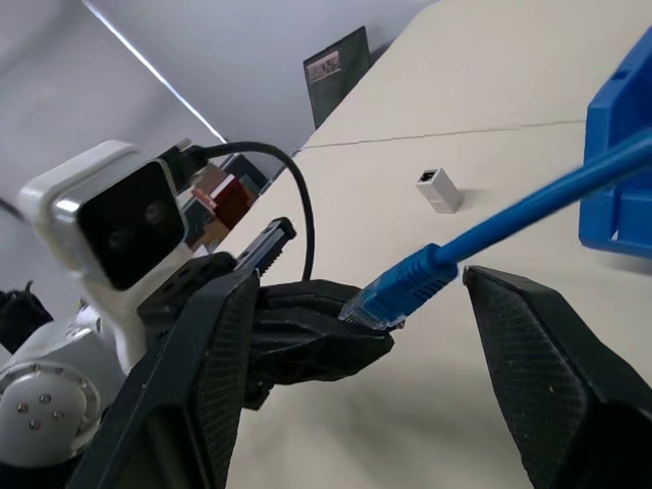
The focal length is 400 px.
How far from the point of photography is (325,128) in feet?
2.472

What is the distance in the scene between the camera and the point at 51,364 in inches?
7.68

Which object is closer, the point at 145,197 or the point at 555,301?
the point at 555,301

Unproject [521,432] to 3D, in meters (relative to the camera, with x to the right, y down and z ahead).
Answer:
(0.038, 0.035, 0.075)

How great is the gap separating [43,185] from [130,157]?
34 mm

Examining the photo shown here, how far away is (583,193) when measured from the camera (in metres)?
0.066

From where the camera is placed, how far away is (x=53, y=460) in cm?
20.4

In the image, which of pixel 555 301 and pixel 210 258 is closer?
pixel 555 301

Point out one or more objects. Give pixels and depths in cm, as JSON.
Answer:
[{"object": "small boxy coupler", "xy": [439, 192], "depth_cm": 30.4}]

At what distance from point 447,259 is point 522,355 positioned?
0.026 meters

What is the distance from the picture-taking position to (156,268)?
0.181 m

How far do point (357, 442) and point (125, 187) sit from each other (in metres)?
0.193

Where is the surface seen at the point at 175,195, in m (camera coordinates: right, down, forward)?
(-0.065, -0.023, 0.178)

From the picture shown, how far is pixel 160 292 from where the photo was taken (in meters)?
0.174

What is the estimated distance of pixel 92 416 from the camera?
0.205 m

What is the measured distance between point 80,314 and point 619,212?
27.2 centimetres

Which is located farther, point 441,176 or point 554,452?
point 441,176

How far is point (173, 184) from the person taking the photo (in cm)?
17.6
